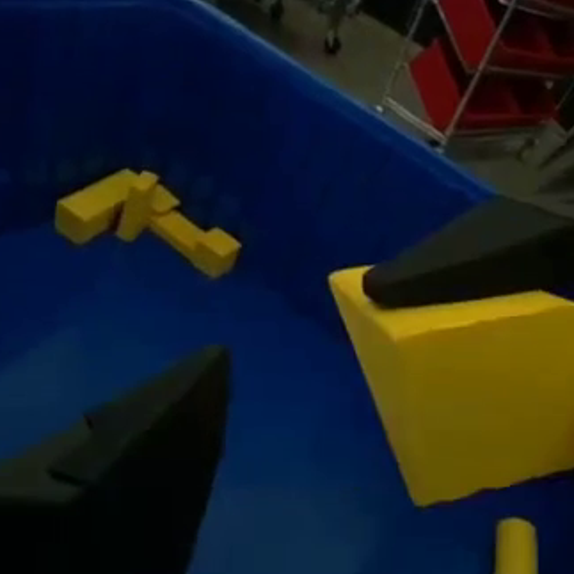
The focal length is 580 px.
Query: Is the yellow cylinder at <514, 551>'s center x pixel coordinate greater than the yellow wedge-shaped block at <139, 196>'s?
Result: yes
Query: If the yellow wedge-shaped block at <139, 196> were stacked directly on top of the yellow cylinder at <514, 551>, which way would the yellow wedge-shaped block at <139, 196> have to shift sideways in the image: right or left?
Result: right
